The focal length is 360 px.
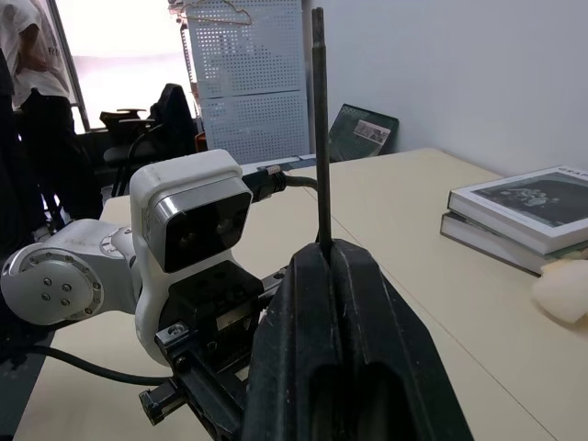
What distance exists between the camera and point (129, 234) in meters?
0.230

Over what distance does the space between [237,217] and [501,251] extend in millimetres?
407

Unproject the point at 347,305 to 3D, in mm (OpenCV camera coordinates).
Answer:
(11, 16, 70)

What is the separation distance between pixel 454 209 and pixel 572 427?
0.293m

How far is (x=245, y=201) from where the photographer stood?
0.162m

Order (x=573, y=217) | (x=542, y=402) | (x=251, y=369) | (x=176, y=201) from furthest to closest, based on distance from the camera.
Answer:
(x=573, y=217), (x=542, y=402), (x=176, y=201), (x=251, y=369)

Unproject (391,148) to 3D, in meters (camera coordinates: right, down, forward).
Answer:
(0.274, -0.198, 0.999)

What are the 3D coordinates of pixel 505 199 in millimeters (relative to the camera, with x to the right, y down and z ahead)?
(277, -27, 471)

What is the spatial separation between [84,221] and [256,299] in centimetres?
14.8

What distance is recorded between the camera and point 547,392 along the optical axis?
293mm

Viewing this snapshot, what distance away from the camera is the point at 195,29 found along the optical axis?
1.253 m

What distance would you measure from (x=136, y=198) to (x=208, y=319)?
0.195 feet

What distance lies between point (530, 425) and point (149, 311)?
284 millimetres

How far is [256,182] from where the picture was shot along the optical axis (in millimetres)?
176

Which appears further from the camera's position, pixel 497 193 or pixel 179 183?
pixel 497 193

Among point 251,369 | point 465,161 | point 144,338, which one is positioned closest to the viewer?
point 251,369

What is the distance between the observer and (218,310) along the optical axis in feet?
0.529

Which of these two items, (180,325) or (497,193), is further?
(497,193)

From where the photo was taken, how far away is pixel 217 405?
13.6 cm

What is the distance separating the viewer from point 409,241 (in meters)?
0.514

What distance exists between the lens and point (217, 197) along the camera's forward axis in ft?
0.486

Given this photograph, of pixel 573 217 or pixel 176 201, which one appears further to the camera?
pixel 573 217
